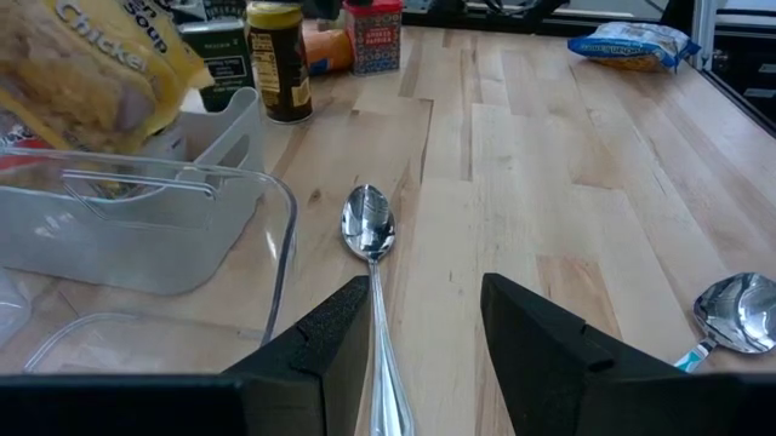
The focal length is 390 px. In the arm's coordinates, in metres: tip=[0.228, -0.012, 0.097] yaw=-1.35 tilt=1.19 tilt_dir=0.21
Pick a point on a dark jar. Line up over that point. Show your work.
Dark jar: at (278, 63)
Spot straight below the gripper: below the picture
Offset right in the picture ≈ -0.118 m
Offset up in the picture ≈ 0.306 m
Picture right, in the arm's axes = (cos(yaw), sin(yaw)) = (cos(-1.35), sin(-1.35)) = (0.219, -0.976)
Picture up, in the arm's axes = (-sin(yaw), cos(yaw)) = (0.976, 0.219)
Move = offset right × picture right + offset up × picture up = -0.118 × (0.219, -0.976) + 0.306 × (0.976, 0.219) = (0.273, 0.182) m
Goal = tip + move = (0.228, -0.012) + (0.273, 0.182) = (0.501, 0.170) m
Distance to move = √(0.273² + 0.182²) = 0.328 m
Lined up before moving (within 0.02 m)? 0.328 ≥ 0.02, so no
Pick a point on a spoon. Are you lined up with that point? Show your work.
Spoon: at (369, 230)
Spot straight below the gripper: below the picture
Offset right in the picture ≈ -0.024 m
Offset up in the picture ≈ 0.128 m
Picture right, in the arm's axes = (cos(yaw), sin(yaw)) = (cos(-1.35), sin(-1.35)) = (0.219, -0.976)
Picture up, in the arm's axes = (-sin(yaw), cos(yaw)) = (0.976, 0.219)
Move = offset right × picture right + offset up × picture up = -0.024 × (0.219, -0.976) + 0.128 × (0.976, 0.219) = (0.120, 0.051) m
Goal = tip + move = (0.228, -0.012) + (0.120, 0.051) = (0.348, 0.039) m
Distance to move = √(0.120² + 0.051²) = 0.130 m
Lined up (within 0.02 m)? 0.130 ≥ 0.02, so no
